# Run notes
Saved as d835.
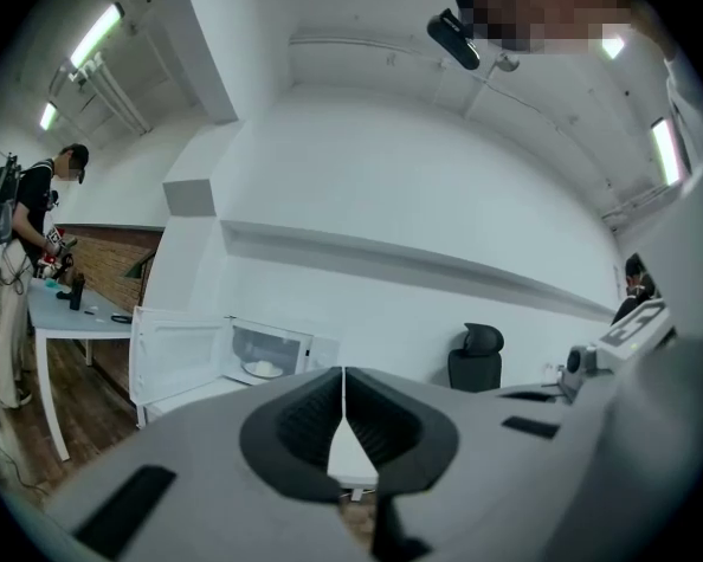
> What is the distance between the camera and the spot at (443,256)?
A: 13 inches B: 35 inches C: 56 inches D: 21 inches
B
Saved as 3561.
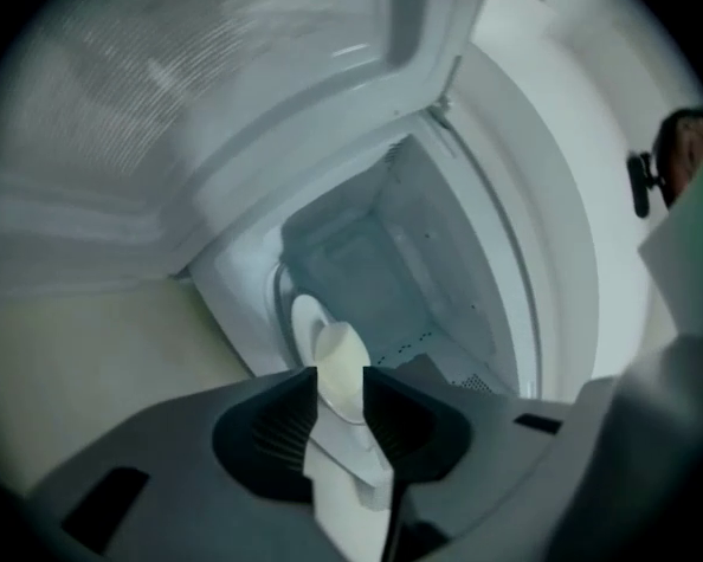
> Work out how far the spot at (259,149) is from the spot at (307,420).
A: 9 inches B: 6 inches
B
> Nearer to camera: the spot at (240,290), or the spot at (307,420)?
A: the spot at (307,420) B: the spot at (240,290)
A
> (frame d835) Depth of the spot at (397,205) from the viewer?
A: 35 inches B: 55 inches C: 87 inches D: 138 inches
A
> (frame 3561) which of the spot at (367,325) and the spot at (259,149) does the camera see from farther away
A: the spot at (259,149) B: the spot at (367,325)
B
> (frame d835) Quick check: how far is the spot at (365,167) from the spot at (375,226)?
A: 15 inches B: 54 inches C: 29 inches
A
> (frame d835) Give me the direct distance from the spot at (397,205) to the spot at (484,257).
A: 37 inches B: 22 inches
B
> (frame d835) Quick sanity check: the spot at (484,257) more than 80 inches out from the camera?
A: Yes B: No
B
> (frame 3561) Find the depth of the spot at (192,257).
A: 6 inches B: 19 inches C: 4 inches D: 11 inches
C
